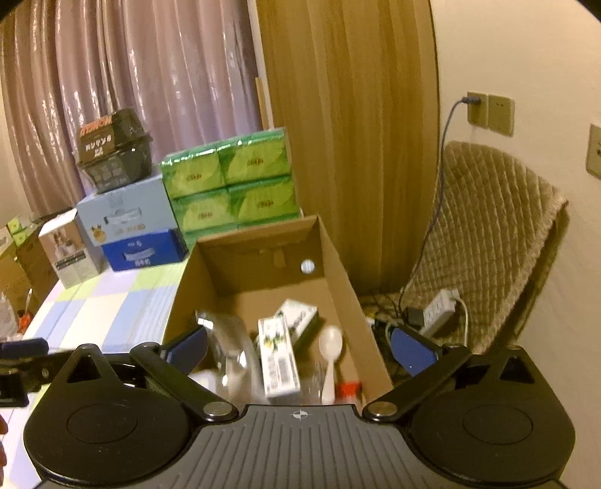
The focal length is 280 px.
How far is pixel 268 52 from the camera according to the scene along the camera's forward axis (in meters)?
0.55

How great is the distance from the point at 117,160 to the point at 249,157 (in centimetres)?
29.5

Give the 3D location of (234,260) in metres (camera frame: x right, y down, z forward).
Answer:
(-0.109, 0.002, 0.467)

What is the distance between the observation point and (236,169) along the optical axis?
50.7 cm

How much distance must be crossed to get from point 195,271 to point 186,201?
19.9 cm

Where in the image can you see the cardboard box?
(343, 301)

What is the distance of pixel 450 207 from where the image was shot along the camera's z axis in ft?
2.19

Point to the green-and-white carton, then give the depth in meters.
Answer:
(280, 357), 0.310 meters

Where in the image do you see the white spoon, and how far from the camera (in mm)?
[329,357], 361 mm

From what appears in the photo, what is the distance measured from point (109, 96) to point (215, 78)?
60.6 centimetres

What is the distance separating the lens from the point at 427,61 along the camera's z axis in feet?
1.94

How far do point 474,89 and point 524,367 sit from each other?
0.74 m

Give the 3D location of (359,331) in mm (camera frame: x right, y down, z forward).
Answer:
(64, 75, 287)

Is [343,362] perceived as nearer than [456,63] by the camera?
Yes

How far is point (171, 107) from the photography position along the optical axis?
1.26 metres

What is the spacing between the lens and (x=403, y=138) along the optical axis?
72.3 cm

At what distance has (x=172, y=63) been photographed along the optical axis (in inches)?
43.53

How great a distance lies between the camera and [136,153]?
49.8 centimetres

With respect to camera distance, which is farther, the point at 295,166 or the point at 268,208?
the point at 295,166

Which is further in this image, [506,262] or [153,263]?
[153,263]
